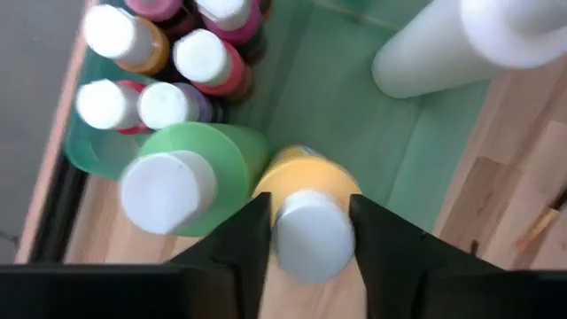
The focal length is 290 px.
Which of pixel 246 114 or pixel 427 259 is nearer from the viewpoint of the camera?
pixel 427 259

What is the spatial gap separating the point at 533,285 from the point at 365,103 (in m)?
0.227

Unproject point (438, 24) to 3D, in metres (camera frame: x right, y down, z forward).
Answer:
(0.070, -0.063, 0.130)

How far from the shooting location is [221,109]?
0.215 metres

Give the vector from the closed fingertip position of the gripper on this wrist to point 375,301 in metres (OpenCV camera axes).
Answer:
(0.016, 0.022, -0.026)

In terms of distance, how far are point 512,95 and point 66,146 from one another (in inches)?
13.86

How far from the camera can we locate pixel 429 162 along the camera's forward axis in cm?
25.3

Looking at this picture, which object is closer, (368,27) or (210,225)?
(210,225)

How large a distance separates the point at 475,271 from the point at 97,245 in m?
0.310

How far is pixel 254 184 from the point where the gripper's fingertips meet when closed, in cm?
3.6

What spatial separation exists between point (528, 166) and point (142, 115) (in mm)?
311

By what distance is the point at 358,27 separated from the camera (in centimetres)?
24.2

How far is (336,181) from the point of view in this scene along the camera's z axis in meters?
0.116

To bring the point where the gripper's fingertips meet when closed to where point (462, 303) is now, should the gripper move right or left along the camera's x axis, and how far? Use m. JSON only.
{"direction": "right", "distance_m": 0.020}

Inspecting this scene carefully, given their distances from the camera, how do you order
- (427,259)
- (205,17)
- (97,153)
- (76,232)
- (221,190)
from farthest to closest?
(76,232)
(97,153)
(205,17)
(221,190)
(427,259)

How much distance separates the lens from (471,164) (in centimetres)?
25.3

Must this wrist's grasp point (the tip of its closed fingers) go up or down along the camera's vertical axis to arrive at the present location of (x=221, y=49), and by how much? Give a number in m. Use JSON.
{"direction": "up", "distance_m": 0.080}

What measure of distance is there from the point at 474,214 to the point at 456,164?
0.164ft

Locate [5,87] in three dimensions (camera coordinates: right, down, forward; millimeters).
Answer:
(-1086, -290, 1102)

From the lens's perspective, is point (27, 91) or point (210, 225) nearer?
point (210, 225)

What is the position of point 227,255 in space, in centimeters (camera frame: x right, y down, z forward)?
(-1.3, 2.0, 6.2)

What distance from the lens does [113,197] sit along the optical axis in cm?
26.5

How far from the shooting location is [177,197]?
94 mm

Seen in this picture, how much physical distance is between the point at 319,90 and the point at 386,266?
0.196 metres

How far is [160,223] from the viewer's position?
95 millimetres

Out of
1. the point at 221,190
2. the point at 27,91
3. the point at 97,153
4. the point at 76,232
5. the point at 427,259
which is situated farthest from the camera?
the point at 27,91

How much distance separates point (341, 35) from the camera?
243 millimetres
